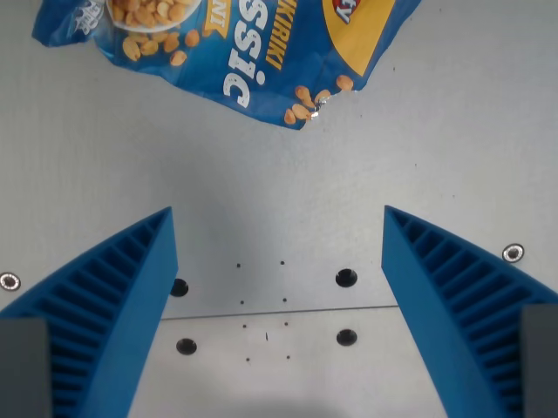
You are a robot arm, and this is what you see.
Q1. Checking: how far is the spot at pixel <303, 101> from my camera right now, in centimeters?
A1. 34.3 centimeters

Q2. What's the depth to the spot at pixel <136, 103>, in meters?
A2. 0.372 meters

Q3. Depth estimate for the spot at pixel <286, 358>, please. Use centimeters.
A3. 46.9 centimeters

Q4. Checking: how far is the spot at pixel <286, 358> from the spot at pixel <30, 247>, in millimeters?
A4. 231 millimeters

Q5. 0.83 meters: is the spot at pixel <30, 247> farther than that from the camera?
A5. No

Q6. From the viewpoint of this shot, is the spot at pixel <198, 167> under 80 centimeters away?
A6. Yes

